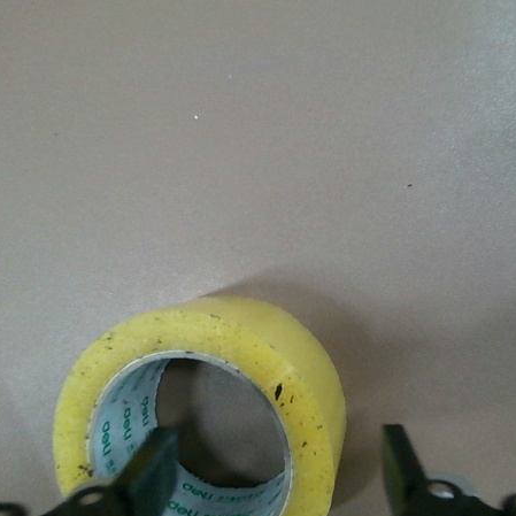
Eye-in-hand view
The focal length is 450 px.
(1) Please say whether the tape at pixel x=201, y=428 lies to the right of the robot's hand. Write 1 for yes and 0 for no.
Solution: 0
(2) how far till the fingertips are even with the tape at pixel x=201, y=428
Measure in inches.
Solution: roughly 2.0 in
